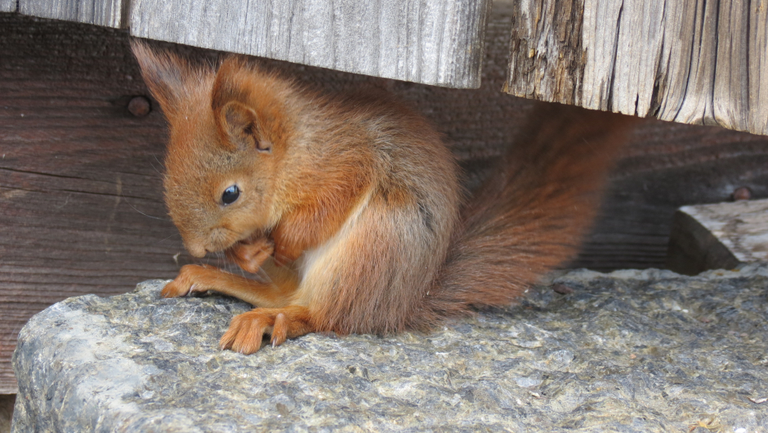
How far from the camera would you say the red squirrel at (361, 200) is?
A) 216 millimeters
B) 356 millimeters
B) 356 millimeters
